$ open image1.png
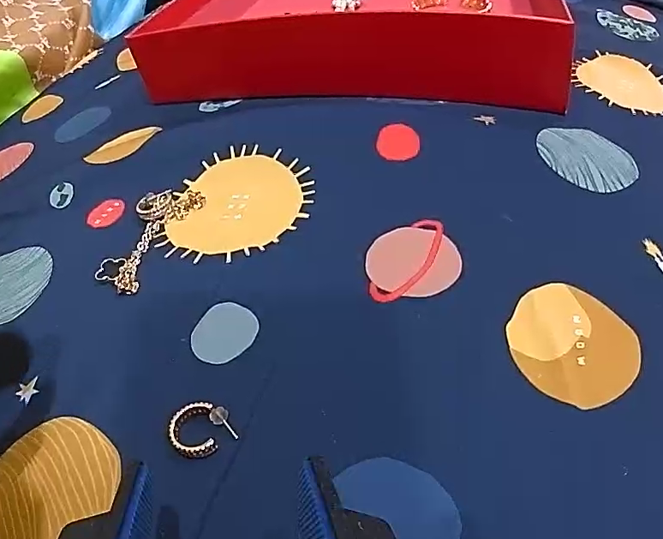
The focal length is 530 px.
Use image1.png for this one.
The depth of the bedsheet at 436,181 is 8.6 inches.
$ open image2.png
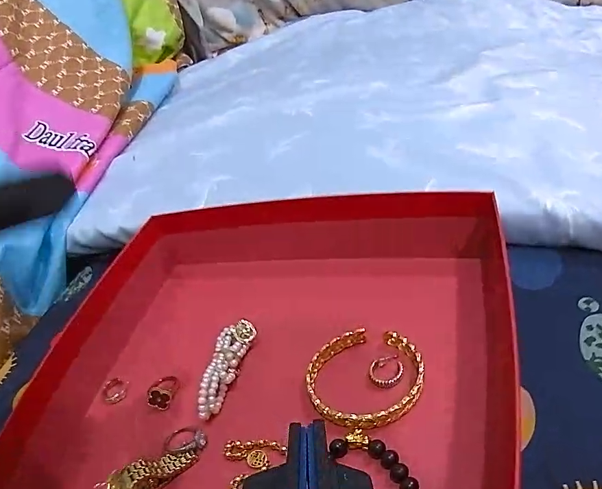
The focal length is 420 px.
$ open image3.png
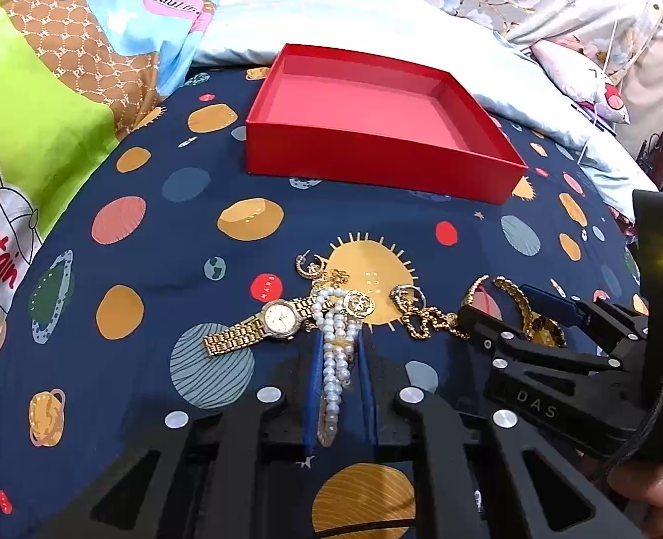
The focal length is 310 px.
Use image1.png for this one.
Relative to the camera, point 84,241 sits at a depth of 8.8 inches.
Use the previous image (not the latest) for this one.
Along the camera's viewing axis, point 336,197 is 10.2 inches out.
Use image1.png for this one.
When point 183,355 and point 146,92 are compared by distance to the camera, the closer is point 183,355.
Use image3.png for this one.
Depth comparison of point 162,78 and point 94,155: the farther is point 162,78.
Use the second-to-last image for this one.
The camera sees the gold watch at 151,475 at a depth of 6.8 inches.
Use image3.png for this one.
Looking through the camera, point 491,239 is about 9.1 inches away.
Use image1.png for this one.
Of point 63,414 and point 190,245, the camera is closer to point 63,414.
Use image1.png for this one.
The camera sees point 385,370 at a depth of 6.3 inches.
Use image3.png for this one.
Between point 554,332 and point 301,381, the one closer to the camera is point 301,381.
